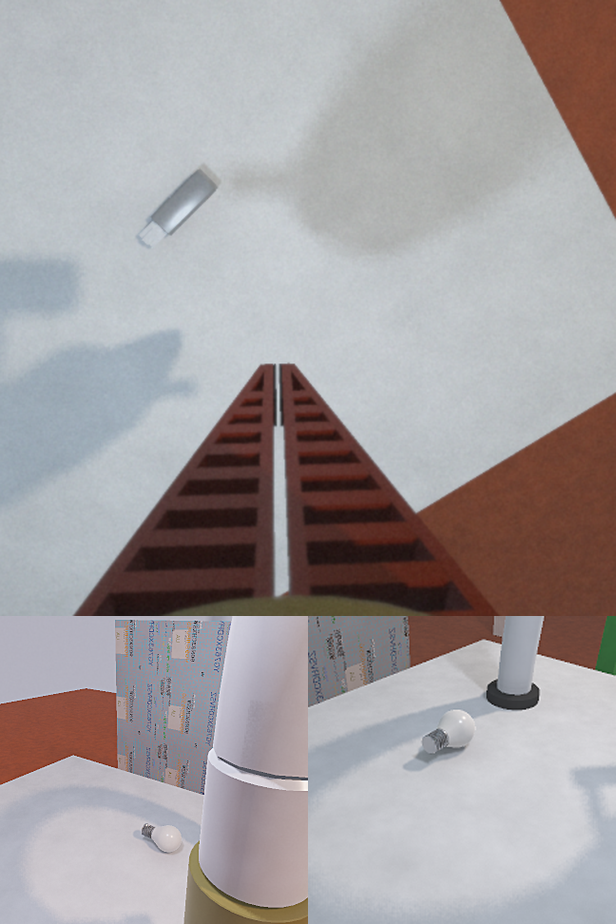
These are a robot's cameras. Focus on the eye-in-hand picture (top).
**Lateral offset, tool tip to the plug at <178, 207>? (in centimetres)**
5.9 cm to the left

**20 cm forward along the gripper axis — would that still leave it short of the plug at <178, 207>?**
no

